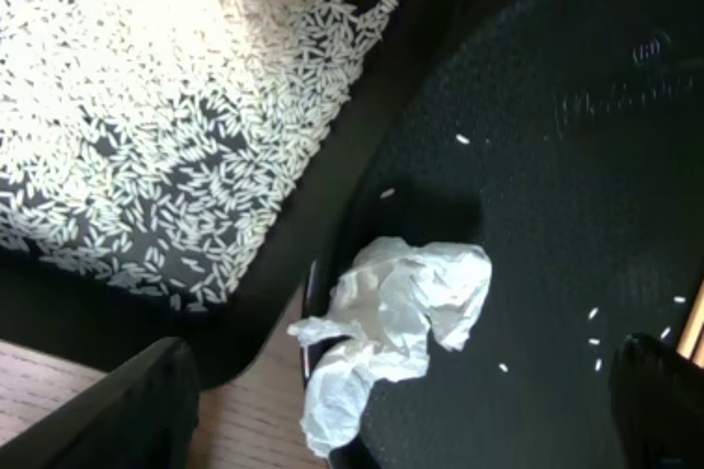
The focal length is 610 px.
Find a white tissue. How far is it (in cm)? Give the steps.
Position in the image: (412, 291)
Edge pixels: (307, 386), (476, 245)
Span in the image = √((476 - 307)² + (386 - 245)²) = 220 px
Physical span ≈ 9.0 cm
Distance = focal length × physical span / span in the image = 610 × 9.0 / 220 = 25.0 cm
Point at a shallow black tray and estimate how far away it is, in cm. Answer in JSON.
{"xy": [628, 53], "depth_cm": 27.8}
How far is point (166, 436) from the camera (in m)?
0.088
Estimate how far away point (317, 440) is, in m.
0.250
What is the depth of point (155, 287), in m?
0.244
